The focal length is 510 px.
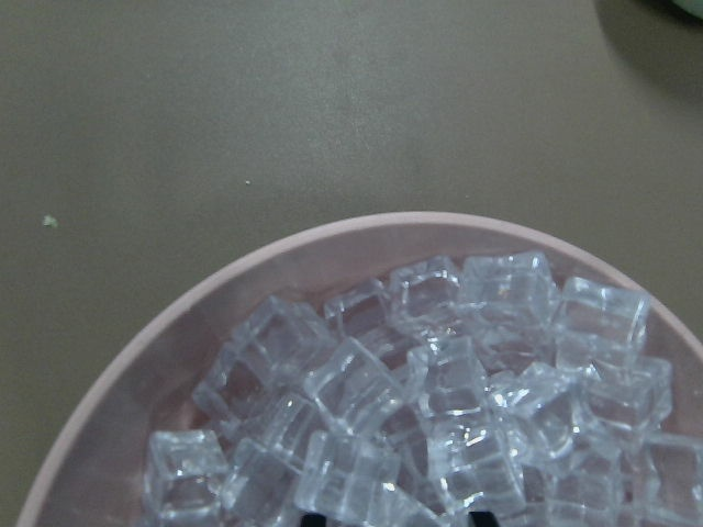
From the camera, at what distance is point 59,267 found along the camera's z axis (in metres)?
0.22

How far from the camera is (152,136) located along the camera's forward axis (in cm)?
23.3

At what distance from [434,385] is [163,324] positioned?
0.09 m

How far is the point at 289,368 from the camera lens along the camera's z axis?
169mm

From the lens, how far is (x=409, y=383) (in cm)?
16.8

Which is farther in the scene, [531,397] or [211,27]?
[211,27]

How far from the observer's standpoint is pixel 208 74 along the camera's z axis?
24.4 cm

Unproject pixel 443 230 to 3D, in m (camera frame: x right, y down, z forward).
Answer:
(0.031, -0.011, 0.175)

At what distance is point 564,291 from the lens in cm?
17.5

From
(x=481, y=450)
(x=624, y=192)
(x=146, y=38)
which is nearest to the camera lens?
(x=481, y=450)

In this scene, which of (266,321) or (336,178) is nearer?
(266,321)

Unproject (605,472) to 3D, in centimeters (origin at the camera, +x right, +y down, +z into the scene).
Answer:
(8.1, 6.8, 16.3)

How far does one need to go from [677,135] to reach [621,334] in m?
0.17

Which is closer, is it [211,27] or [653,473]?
[653,473]

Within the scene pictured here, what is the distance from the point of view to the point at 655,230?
26.6 cm

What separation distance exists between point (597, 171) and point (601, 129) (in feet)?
0.08

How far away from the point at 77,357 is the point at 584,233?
0.24 meters

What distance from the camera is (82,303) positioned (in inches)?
8.43

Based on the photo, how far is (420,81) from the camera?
0.859 ft

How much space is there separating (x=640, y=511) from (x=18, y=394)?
0.763ft

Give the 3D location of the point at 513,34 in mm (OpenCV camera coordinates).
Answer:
(88, -124, 277)

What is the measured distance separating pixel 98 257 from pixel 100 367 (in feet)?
0.15

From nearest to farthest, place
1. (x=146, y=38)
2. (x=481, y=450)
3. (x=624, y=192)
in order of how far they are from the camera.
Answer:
1. (x=481, y=450)
2. (x=146, y=38)
3. (x=624, y=192)
